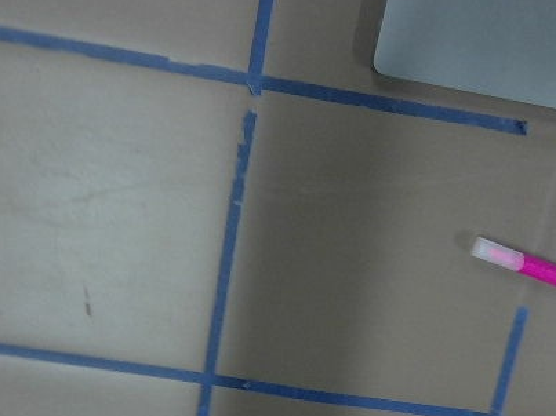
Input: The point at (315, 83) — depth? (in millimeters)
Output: 462 millimeters.
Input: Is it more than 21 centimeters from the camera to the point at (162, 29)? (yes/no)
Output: Yes.
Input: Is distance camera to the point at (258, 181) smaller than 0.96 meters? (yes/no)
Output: Yes.
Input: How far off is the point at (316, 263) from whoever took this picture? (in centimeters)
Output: 49.9 centimeters.
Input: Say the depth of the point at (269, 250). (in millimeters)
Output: 493 millimeters.
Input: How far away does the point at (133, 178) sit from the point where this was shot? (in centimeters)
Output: 47.1 centimeters.
